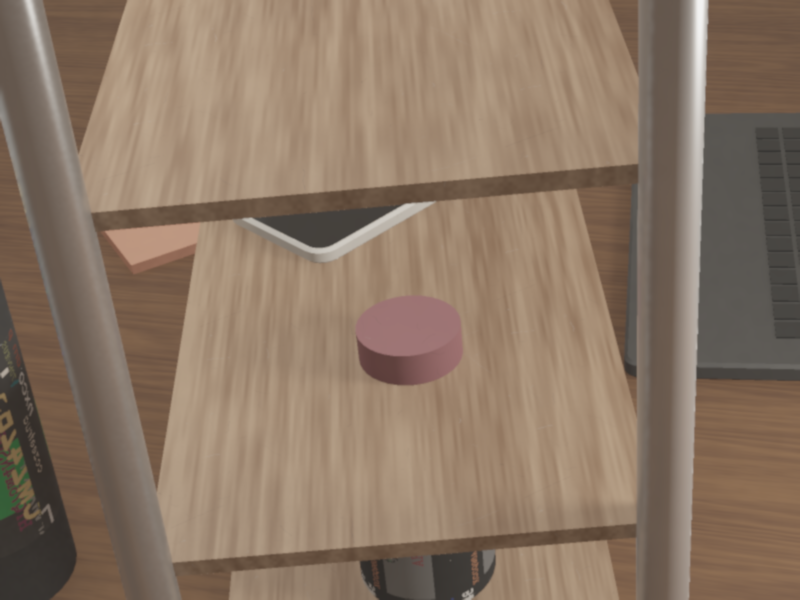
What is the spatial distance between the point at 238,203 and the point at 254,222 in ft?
0.89

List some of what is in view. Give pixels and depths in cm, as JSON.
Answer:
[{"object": "cap", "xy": [409, 340], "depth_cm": 62.2}]

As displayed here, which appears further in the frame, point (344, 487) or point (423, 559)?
point (423, 559)

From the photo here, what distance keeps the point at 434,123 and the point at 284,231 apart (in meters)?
0.24

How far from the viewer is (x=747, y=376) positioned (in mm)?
855

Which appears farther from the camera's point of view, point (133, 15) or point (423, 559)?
point (423, 559)

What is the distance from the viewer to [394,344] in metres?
0.62

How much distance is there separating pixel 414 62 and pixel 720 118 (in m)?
0.62

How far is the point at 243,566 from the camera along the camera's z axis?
547mm

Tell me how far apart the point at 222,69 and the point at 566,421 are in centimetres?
19.4

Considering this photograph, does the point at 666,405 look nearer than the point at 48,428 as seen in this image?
Yes

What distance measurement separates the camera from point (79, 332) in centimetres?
47.5

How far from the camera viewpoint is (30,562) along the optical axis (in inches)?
29.08

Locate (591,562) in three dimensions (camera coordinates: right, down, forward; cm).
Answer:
(9.5, 13.0, 73.7)

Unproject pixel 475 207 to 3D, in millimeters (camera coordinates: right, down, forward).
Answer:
(38, -46, 739)

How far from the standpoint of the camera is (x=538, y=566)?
2.419 feet

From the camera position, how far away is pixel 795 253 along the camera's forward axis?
0.94m

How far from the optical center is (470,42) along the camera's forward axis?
54.4 cm
